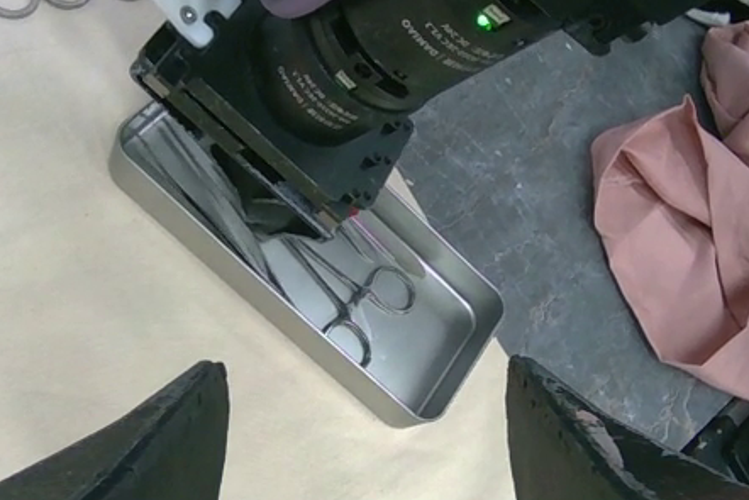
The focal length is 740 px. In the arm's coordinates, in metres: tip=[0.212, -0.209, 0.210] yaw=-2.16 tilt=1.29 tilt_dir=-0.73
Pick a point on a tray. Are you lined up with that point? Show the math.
Tray: at (429, 341)
Going straight down, the gripper lands at: (177, 479)
Gap right in the image ≈ 0.126 m
Gap up in the image ≈ 0.077 m
Image right, in the arm's axes = (cos(yaw), sin(yaw)) = (cos(-2.16), sin(-2.16)) = (-0.556, -0.831)
Image up, in the arm's axes = (-sin(yaw), cos(yaw)) = (0.831, -0.556)
Move = gap right × image right + gap up × image up = 0.126 × (-0.556, -0.831) + 0.077 × (0.831, -0.556) = (-0.006, -0.148) m
Goal = tip + move = (0.212, -0.209) + (-0.006, -0.148) = (0.206, -0.357) m
Length of the move = √((-0.006)² + (-0.148)²) = 0.148 m
Lined up (within 0.02 m)? 0.148 ≥ 0.02, so no
